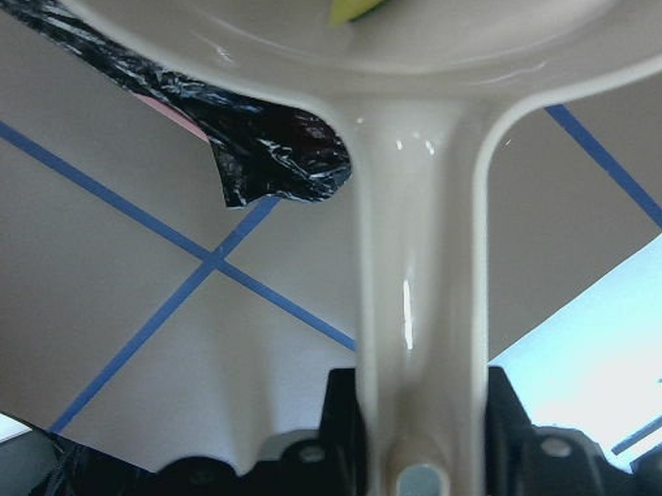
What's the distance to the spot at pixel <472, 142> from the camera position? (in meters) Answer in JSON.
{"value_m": 0.138}
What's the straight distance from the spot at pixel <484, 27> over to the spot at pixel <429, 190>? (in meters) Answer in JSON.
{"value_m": 0.059}
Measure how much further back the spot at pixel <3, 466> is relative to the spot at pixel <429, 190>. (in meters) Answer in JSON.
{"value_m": 0.521}
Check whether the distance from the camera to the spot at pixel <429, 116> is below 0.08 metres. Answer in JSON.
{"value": false}
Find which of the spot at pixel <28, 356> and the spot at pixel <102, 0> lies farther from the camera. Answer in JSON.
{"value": "spot at pixel <28, 356>"}
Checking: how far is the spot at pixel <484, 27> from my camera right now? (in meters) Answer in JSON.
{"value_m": 0.169}
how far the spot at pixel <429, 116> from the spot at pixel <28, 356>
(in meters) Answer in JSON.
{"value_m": 0.446}
